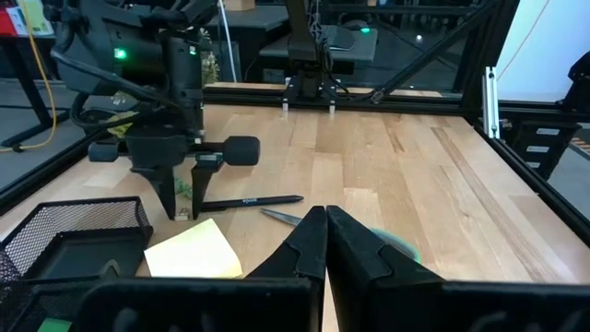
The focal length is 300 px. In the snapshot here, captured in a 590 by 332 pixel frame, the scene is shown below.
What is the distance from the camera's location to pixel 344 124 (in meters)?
0.627

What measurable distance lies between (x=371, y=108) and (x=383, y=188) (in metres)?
0.302

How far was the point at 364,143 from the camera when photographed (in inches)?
21.82

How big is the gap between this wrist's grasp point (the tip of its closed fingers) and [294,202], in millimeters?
296

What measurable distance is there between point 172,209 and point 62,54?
19.0 cm

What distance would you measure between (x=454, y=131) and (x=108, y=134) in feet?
2.221

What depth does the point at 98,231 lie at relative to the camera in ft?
1.124

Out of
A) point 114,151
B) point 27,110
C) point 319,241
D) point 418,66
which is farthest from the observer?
point 27,110

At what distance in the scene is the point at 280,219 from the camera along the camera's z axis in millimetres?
372

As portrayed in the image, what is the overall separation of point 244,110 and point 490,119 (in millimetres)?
516

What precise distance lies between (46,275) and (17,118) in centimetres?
315.9

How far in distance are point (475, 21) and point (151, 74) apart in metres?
0.598

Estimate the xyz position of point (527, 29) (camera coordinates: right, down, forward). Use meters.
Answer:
(1.777, -1.074, 2.283)

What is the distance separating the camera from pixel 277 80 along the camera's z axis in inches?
39.32

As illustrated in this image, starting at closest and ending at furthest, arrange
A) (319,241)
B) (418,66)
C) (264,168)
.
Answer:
(319,241)
(264,168)
(418,66)

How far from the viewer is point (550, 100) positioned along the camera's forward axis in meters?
0.696

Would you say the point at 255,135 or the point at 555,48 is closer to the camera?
the point at 255,135

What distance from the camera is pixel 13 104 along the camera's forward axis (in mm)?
2754

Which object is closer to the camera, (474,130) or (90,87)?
(90,87)

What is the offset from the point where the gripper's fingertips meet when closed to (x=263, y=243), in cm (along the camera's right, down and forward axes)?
(-5.0, 6.5, 23.1)

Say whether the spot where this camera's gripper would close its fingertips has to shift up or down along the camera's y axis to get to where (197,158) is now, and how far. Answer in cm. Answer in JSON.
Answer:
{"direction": "up", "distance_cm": 3.1}

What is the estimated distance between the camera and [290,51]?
617mm

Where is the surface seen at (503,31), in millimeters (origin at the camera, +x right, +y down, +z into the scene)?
(400, -266, 573)

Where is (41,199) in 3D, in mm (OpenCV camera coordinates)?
(-346, 42, 400)

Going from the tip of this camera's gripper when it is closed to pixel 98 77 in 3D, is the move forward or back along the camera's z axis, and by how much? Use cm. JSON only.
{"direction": "forward", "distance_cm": 13.5}

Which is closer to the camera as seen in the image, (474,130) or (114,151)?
(114,151)

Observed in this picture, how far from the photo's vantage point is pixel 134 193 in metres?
0.416
